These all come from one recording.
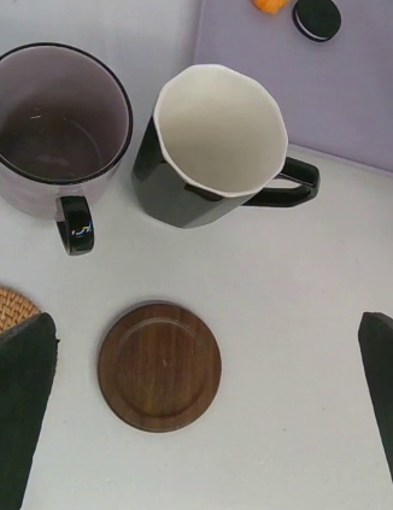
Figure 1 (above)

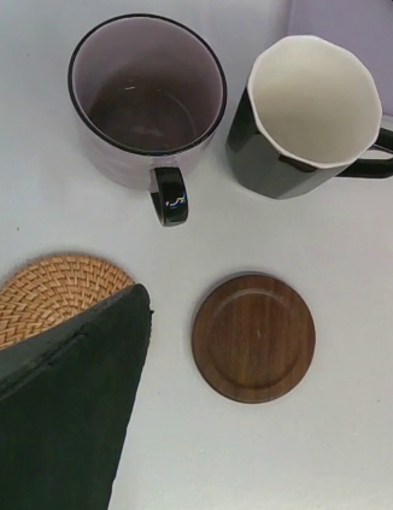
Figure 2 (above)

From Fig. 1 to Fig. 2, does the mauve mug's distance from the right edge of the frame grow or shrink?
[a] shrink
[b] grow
[a] shrink

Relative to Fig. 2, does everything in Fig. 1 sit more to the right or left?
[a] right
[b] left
[b] left

